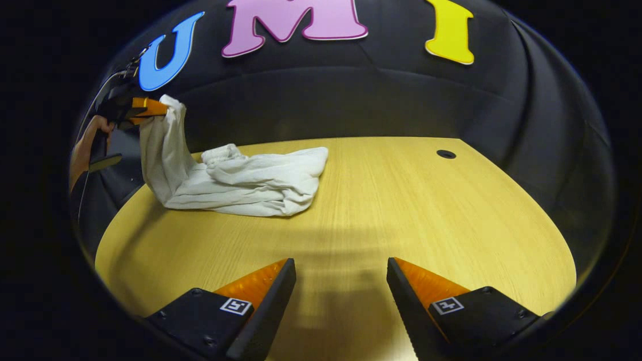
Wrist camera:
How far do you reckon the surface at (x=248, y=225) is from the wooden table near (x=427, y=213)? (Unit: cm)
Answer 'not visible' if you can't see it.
28.0 cm.
